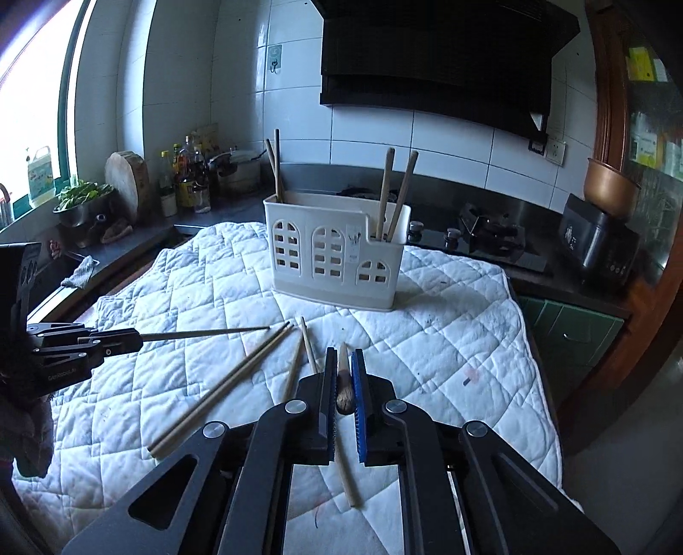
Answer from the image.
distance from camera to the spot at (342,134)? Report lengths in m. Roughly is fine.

0.95 m, roughly.

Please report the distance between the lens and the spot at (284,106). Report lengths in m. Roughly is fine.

The spot at (284,106) sits about 0.93 m away.

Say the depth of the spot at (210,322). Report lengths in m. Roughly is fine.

Its depth is about 0.34 m.

